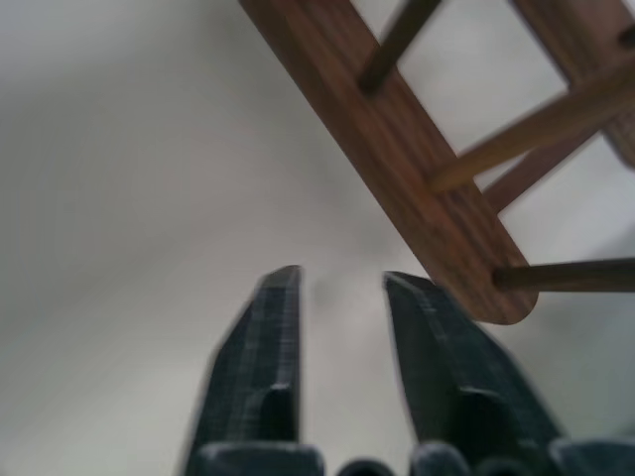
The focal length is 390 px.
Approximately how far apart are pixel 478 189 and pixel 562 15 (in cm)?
8.4

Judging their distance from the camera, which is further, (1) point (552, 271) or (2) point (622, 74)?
(1) point (552, 271)

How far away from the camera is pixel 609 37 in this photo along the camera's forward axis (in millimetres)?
142

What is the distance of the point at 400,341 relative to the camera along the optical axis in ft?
0.282

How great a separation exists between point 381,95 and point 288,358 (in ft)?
0.273

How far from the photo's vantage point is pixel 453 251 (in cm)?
11.6

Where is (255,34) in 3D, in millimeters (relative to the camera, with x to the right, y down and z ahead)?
(-20, -75, 141)

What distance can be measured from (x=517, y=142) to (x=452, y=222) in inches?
1.45

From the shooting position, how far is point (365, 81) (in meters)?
0.110

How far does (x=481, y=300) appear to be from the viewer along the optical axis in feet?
0.392

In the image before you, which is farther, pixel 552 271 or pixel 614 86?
pixel 552 271

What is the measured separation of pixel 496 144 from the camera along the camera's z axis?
0.296 ft

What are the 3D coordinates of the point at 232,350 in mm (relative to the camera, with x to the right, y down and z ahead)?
(-13, 19, 66)

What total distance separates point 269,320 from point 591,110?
0.067 m

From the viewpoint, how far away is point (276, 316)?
72mm

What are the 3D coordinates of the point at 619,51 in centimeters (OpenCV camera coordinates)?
(11.4, -6.9, 14.2)

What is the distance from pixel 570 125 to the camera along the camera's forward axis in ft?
0.230

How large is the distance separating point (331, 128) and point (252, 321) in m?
0.074

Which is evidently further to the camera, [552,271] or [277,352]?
[552,271]

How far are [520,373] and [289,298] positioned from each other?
1.70 inches

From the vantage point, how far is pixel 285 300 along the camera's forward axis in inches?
3.05
